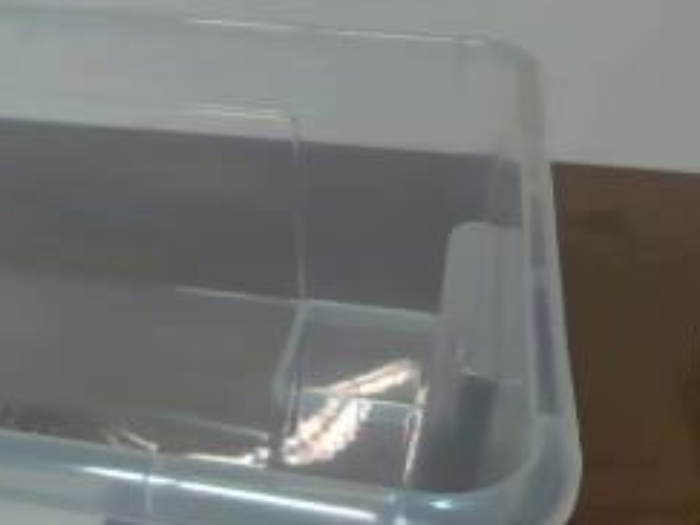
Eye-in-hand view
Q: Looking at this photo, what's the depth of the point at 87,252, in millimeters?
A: approx. 435 mm
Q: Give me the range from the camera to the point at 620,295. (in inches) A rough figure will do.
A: approx. 18 in
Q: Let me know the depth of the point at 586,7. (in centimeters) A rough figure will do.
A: approx. 54 cm
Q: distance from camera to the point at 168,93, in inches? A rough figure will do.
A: approx. 15 in
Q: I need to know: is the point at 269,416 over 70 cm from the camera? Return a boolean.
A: false
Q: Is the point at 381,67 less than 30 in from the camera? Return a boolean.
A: true
